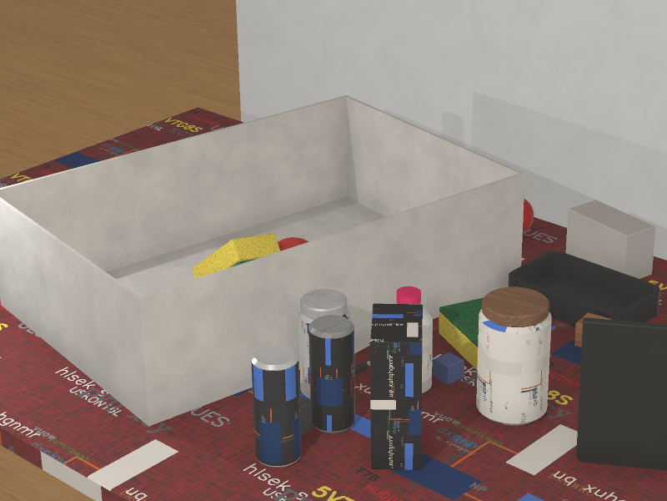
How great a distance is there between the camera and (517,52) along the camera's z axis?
2.468m

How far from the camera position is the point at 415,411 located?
68.56 inches

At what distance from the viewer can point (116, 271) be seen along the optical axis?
2.242 meters

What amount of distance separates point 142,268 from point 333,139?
1.228ft

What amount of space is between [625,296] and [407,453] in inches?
20.42

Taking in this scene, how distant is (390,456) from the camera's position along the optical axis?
1.769 m

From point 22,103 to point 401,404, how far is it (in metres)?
3.715

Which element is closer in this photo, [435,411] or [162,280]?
[435,411]

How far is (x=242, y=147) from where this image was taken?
2313 mm

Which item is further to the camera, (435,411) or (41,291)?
(41,291)

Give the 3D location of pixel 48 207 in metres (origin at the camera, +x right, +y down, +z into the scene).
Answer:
(-0.391, -0.059, 2.147)

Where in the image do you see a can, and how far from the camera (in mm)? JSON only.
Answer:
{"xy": [276, 406], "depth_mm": 1744}

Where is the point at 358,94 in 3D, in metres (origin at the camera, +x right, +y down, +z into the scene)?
(0.044, -0.272, 2.738)

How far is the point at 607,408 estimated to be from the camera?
1.724m

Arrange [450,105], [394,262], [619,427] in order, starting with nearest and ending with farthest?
[619,427]
[394,262]
[450,105]

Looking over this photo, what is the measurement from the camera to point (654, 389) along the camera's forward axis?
5.555 feet

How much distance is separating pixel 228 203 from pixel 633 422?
81.8cm

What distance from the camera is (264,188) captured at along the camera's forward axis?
2.365 metres
